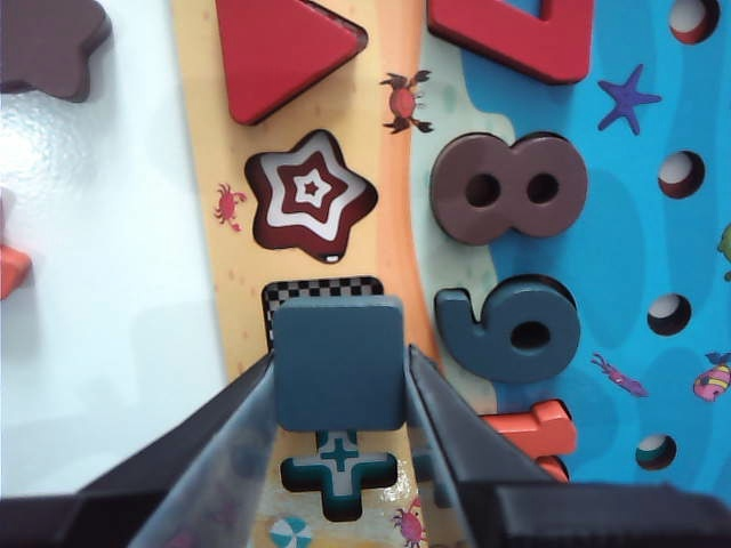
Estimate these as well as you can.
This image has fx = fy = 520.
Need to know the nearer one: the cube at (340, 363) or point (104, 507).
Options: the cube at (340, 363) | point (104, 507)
point (104, 507)
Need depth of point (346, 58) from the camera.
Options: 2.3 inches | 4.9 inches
4.9 inches
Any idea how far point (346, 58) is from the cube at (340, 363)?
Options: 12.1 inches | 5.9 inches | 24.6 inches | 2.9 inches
2.9 inches
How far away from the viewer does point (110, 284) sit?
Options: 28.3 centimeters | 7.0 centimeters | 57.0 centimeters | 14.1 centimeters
14.1 centimeters
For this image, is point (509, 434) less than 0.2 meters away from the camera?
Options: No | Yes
Yes
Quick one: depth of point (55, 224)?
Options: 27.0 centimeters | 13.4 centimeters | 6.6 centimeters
13.4 centimeters
